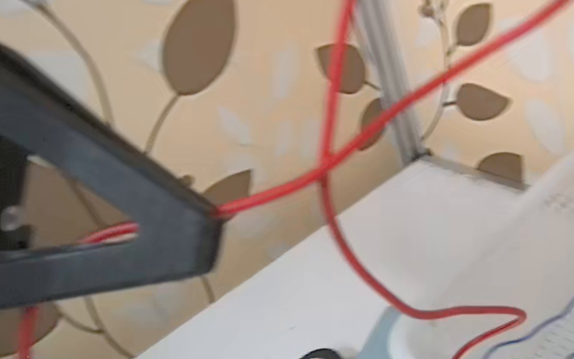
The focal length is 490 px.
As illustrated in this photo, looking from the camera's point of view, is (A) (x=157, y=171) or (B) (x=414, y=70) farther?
(B) (x=414, y=70)

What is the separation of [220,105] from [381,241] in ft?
0.922

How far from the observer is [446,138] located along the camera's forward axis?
2.532 feet

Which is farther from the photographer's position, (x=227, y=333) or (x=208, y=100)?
(x=208, y=100)

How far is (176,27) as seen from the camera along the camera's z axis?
0.683 metres

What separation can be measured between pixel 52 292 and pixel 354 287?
0.502 meters

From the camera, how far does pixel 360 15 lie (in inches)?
30.72

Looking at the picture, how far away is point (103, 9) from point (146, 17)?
45 millimetres

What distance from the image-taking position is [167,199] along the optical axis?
11.9cm

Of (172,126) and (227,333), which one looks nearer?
(227,333)

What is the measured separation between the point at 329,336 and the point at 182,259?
45.1 cm

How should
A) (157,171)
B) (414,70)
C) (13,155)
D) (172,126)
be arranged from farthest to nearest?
(414,70)
(172,126)
(13,155)
(157,171)

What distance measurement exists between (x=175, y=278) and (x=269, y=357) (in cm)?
46.2

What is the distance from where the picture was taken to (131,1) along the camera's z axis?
0.657 meters

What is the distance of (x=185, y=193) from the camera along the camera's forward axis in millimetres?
122

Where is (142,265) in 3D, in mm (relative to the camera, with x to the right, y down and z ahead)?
(-31, 19, 120)

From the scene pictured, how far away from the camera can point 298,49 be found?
0.758m

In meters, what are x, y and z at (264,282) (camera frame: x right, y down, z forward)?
(-0.025, 0.134, 0.682)

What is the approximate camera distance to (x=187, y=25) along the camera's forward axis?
0.688m

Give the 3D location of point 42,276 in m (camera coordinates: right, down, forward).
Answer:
(-0.051, 0.021, 0.120)

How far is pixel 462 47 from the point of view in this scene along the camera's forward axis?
0.654 m

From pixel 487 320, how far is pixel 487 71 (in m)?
0.357

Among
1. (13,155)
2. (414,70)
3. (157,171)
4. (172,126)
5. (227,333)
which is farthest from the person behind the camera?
(414,70)
